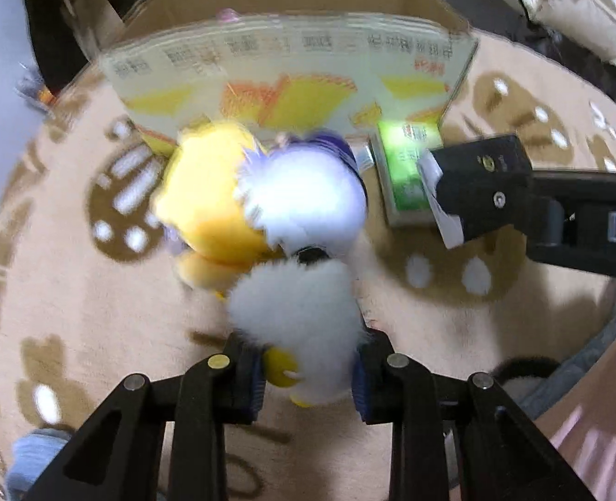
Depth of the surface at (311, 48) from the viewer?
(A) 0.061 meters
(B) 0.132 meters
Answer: (B)
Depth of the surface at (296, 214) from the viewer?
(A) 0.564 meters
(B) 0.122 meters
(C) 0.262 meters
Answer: (B)
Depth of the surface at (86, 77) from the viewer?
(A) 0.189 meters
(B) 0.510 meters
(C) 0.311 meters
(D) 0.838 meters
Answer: (C)
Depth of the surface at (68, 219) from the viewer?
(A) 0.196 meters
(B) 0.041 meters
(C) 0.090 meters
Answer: (A)
